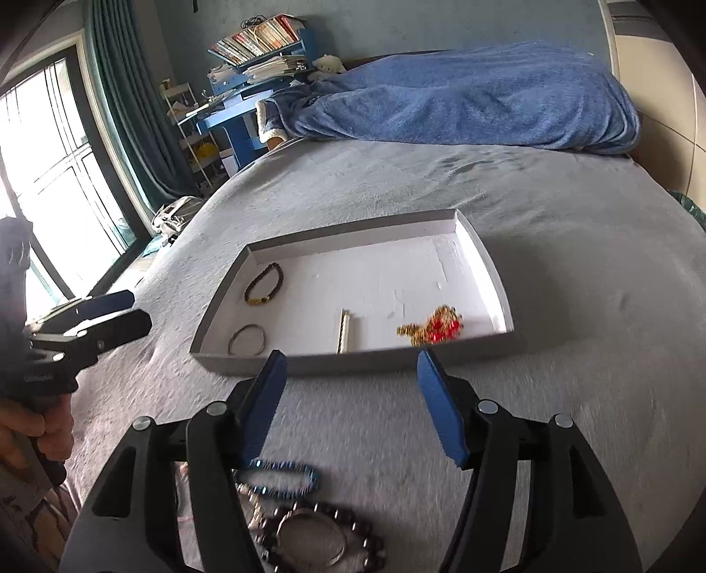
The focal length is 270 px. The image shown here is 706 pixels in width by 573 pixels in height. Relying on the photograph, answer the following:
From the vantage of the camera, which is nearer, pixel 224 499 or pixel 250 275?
pixel 224 499

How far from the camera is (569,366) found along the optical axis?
0.551 ft

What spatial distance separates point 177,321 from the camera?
33.1cm

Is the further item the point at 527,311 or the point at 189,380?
the point at 189,380

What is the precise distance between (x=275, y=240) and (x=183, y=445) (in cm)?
32.2

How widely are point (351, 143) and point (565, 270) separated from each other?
76.2cm

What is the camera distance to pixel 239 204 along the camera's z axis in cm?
57.9

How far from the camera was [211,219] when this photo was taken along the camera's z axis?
55.3 centimetres

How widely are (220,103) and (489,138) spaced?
4.788 feet

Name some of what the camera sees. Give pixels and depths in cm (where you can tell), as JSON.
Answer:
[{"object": "thin dark ring bracelet", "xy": [247, 340]}, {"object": "grey bed cover", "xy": [552, 397], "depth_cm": 15.7}, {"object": "shallow white cardboard tray", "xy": [486, 260], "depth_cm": 23.9}, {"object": "big dark round-bead bracelet", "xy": [327, 542]}, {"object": "blue beaded bracelet", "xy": [283, 478]}]

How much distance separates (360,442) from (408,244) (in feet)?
0.778

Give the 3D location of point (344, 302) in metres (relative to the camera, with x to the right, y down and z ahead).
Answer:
(-0.005, 0.013, 0.286)

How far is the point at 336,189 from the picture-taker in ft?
1.705

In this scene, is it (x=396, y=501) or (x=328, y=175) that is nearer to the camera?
(x=396, y=501)

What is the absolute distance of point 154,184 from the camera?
1.447 meters

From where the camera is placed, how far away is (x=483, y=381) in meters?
0.188

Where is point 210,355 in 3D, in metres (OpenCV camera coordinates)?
(-0.128, 0.061, 0.222)

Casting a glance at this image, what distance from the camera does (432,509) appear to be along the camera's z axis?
0.421 ft
